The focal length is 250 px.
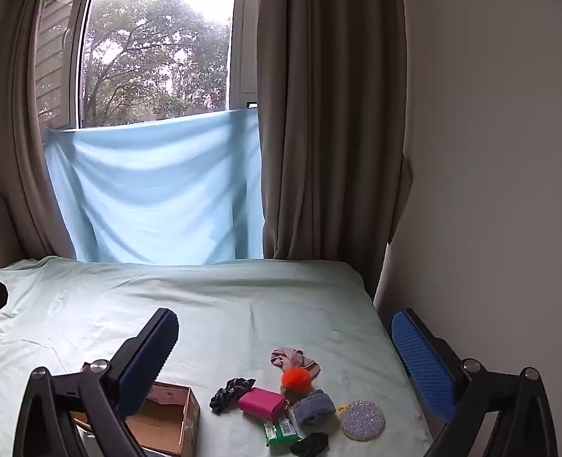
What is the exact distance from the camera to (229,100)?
3.247 feet

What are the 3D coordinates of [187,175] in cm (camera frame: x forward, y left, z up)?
(106.4, 41.6, 23.7)

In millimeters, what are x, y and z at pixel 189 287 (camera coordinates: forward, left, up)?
(853, 328, -210)

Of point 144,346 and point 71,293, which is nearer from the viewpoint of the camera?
point 144,346

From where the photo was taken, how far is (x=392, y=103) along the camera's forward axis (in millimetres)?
794

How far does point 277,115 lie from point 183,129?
1.482 ft

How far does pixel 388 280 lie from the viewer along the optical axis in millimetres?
1003

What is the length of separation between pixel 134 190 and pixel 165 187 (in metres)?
0.169

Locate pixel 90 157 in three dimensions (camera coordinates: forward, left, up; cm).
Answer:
(96.2, 93.8, 35.9)

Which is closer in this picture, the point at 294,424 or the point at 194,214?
the point at 294,424

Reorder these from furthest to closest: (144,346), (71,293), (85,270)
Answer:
(85,270), (71,293), (144,346)

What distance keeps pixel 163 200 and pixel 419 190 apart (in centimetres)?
107.2

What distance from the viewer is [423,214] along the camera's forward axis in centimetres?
75.9

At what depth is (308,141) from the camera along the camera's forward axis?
2.734ft

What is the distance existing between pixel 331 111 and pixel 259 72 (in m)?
0.294

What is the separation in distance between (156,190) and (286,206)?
62.0 cm

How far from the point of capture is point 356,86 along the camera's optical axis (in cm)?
81.2

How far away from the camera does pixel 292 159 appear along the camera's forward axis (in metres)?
0.848

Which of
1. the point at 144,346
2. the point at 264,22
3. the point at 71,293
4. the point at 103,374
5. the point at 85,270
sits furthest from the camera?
the point at 85,270

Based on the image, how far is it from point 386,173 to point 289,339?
68.8 centimetres

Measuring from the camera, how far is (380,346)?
636mm

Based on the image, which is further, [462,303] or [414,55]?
[414,55]

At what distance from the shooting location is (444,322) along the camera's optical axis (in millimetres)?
610
